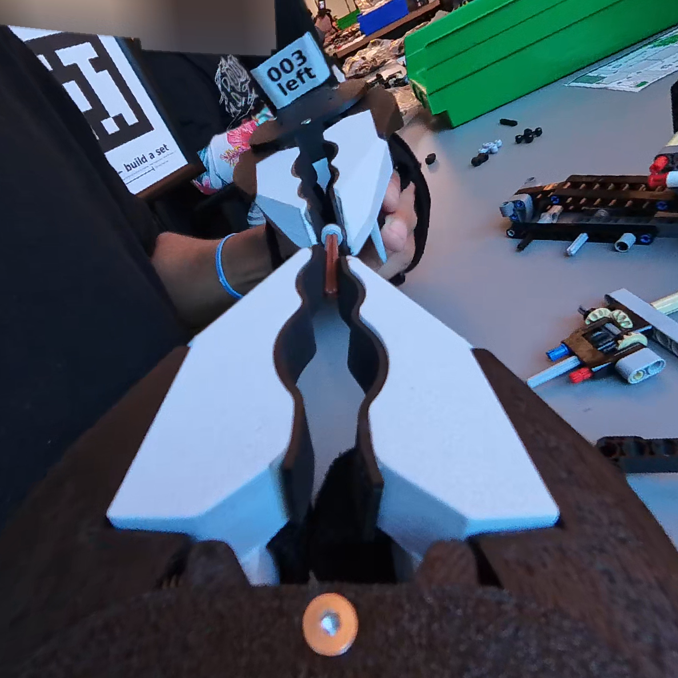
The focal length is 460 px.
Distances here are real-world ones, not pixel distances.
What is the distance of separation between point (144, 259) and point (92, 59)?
1.558ft

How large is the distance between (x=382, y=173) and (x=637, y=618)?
0.162 meters

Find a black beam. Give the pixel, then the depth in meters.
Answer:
(656,453), 0.147 meters

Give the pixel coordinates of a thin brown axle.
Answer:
(331, 269)

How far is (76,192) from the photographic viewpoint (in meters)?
0.279

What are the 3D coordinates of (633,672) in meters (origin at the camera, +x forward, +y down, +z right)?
(0.049, 0.033, 0.029)

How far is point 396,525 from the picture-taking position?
74mm

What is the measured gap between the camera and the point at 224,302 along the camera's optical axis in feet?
1.251

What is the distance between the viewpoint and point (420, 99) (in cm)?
60.5

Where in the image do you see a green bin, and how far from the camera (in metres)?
(549, 37), 0.483 metres

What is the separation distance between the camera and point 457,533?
0.215 feet

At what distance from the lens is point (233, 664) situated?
4.9cm

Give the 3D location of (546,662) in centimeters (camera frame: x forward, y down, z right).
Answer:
(4.9, 3.2, 2.1)

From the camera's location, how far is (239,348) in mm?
95

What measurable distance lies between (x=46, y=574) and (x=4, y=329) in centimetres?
20.8

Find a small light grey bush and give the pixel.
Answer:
[331,235]

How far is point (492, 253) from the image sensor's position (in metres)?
0.303

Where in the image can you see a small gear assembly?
(621, 340)

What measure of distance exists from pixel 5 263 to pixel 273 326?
0.203 metres
